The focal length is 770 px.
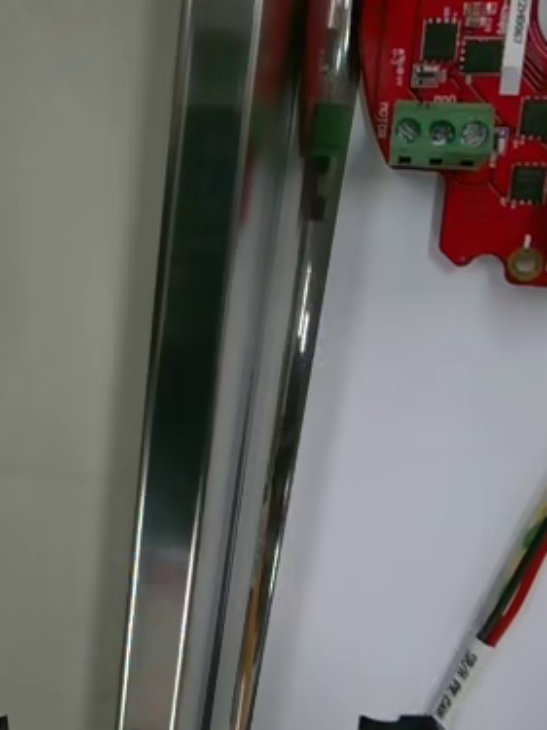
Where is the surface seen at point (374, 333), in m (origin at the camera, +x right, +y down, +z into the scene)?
(0.019, -0.006, 0.149)

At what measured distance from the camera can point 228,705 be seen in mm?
167

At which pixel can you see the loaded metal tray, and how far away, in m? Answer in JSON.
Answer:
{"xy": [193, 328], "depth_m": 0.117}

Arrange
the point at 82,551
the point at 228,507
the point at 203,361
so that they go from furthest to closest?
the point at 82,551
the point at 228,507
the point at 203,361

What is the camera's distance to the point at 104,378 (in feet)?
0.498

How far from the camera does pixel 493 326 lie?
0.487 feet

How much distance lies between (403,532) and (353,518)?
1.1 cm

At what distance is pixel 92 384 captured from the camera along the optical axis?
152 millimetres

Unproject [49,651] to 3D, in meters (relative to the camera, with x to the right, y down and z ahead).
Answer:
(-0.051, 0.065, 0.170)

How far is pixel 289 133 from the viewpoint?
129 millimetres

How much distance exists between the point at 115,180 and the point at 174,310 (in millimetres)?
39

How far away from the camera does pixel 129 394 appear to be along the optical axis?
153 millimetres

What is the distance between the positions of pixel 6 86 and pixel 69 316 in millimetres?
44

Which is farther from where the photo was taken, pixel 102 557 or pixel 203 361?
pixel 102 557

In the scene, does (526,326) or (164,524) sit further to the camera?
(526,326)

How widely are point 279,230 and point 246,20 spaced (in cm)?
3.8

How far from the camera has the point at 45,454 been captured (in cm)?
15.6

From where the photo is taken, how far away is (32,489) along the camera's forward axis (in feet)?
0.519
